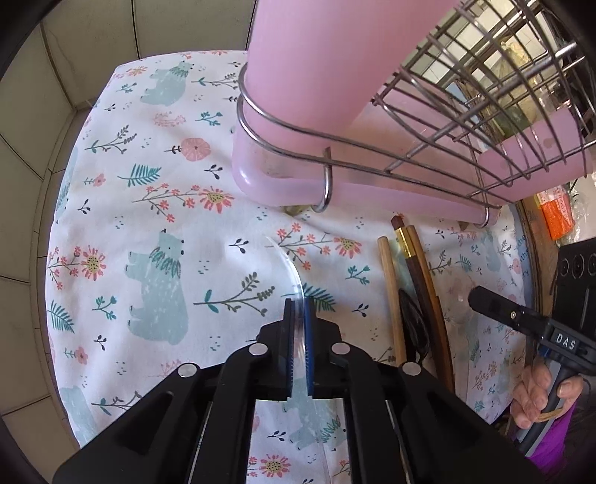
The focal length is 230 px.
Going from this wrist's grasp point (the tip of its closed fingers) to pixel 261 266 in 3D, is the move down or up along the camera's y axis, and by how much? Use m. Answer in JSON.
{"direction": "up", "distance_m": 0.023}

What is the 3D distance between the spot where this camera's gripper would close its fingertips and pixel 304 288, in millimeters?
11

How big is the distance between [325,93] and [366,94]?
0.018m

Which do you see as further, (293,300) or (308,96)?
(293,300)

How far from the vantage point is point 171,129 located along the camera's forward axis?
0.415 feet

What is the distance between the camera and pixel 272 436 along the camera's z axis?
0.340 ft

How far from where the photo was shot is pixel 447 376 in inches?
5.21

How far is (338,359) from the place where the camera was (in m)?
0.074

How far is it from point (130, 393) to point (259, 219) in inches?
5.25

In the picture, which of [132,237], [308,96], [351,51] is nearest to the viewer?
[351,51]

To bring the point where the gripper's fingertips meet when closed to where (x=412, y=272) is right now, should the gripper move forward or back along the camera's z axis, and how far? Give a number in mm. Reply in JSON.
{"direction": "forward", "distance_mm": 21}

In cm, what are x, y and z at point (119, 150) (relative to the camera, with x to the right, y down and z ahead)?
(-12.2, -6.5, 11.2)

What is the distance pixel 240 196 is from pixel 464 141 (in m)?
0.223

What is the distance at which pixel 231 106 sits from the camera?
5.72 inches

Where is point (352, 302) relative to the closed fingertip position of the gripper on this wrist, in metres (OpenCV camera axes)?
(0.035, 0.001, 0.009)

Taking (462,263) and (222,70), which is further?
(462,263)

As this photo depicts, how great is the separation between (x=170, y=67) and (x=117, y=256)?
0.558 ft

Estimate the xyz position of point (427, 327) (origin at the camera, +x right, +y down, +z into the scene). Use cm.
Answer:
(9.7, 6.2, 14.5)

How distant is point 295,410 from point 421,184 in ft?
0.538

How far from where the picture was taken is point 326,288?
136 mm

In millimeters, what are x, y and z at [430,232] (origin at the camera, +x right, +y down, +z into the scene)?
(113, -12, 173)

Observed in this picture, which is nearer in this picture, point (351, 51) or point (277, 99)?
point (351, 51)

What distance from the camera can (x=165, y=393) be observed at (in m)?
0.053

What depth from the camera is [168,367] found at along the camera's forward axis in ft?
0.326

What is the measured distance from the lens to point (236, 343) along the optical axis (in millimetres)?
115

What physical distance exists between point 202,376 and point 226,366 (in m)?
0.010

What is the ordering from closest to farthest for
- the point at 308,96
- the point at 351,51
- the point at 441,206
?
the point at 351,51, the point at 308,96, the point at 441,206
